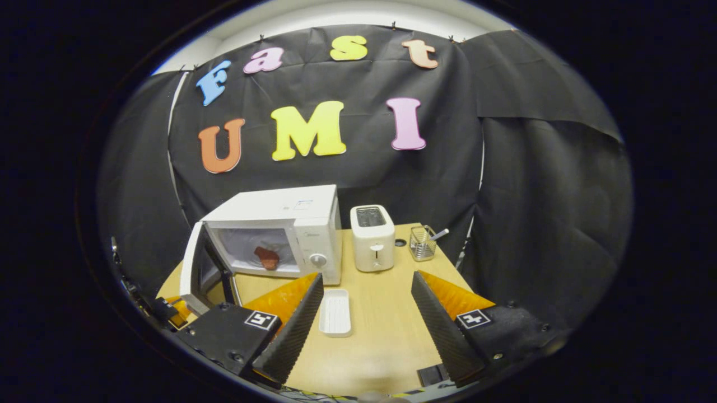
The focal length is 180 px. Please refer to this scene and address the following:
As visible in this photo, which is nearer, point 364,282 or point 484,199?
point 364,282

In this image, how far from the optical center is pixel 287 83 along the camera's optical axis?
62.2 centimetres

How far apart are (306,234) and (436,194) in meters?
0.73

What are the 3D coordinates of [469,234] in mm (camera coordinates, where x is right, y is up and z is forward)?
(696, -207, 982)

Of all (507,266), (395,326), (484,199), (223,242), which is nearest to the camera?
(395,326)

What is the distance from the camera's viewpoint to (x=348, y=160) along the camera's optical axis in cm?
81.9

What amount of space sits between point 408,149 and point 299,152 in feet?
1.71

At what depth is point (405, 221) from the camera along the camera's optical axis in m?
0.94

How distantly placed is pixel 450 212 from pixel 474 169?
1.016ft

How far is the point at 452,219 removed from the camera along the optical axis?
0.94m

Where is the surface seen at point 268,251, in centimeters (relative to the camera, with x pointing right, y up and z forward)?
(-33.4, -18.6, 55.5)

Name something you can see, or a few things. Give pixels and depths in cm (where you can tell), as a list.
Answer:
- wire utensil holder [420, 243]
- microwave oven [280, 207]: 46.2 cm
- toaster [372, 238]: 49.1 cm
- food [267, 257]: 52.3 cm
- table [387, 341]
- white empty tray [335, 312]: 37.2 cm

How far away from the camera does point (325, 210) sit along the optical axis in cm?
44.1

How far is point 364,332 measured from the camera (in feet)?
1.06

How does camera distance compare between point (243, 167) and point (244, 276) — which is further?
point (243, 167)

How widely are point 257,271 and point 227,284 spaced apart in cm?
13.9

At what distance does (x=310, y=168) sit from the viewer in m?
0.82

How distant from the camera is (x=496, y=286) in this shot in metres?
0.67
